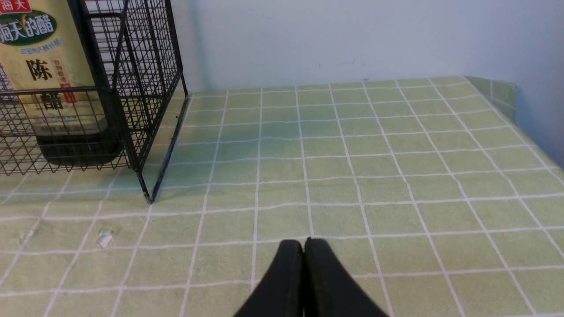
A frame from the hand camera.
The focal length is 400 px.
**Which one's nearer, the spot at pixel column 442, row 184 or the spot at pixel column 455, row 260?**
The spot at pixel column 455, row 260

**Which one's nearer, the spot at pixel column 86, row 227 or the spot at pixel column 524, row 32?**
The spot at pixel column 86, row 227

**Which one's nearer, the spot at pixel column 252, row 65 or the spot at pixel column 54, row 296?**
The spot at pixel column 54, row 296

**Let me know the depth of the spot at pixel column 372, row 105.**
52.4 centimetres

